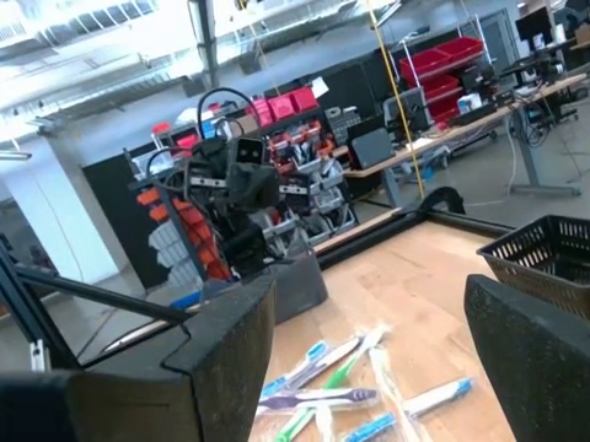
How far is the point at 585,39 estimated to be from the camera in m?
4.760

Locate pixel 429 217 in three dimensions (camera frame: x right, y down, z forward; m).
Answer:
(0.275, -0.006, 0.783)

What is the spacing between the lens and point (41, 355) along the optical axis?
0.690m

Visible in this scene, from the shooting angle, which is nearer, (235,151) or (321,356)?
(321,356)

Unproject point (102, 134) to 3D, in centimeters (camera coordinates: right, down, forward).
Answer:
(-235.6, -107.0, 509.9)

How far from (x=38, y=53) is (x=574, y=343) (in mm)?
4824

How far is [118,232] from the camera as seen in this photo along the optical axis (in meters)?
4.636

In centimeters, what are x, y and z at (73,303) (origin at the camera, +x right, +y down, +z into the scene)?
(-284.0, 107.0, 534.1)

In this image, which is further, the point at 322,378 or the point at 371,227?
the point at 371,227

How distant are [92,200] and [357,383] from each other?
5.393 m

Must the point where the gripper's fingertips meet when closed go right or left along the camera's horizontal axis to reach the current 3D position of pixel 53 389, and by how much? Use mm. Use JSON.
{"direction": "left", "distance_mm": 42}

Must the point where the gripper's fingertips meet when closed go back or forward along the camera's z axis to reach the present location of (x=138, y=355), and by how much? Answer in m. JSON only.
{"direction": "back", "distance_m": 0.043}

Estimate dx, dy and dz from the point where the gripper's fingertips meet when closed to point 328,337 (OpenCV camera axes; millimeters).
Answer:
(25, 134, 411)

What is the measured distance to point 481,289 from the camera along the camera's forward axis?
0.092 meters

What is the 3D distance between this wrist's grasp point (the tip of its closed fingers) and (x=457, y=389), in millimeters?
281

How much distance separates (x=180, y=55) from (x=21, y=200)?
255.5 centimetres

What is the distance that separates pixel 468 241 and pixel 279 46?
4915 millimetres

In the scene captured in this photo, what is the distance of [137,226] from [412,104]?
3254mm

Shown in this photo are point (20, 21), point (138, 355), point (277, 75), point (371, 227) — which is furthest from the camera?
point (277, 75)

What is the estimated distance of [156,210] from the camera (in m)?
2.896

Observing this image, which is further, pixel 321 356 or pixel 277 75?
pixel 277 75

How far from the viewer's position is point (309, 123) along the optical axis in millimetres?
2438

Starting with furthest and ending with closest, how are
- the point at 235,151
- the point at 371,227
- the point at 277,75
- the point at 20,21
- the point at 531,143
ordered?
the point at 277,75 > the point at 20,21 > the point at 531,143 > the point at 371,227 > the point at 235,151

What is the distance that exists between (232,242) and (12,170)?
5.339m

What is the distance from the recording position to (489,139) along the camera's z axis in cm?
525.7

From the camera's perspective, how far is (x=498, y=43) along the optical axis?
5.040 m

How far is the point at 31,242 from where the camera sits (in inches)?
196.17
